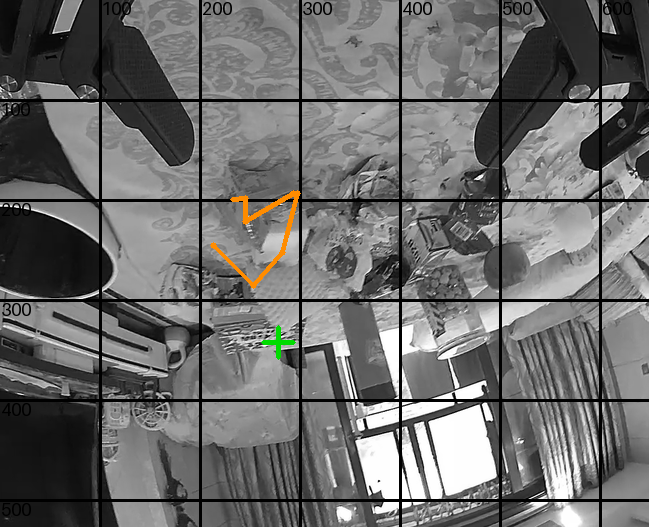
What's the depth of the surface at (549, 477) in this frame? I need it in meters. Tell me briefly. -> Around 1.86 metres.
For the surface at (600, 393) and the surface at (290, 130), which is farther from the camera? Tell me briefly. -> It's the surface at (600, 393).
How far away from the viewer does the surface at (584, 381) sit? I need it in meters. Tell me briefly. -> 2.10 metres from the camera.
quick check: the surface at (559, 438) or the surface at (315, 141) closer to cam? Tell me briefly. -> Pretty sure it's the surface at (315, 141).
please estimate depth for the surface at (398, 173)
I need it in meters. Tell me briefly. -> Looks like 0.31 metres.
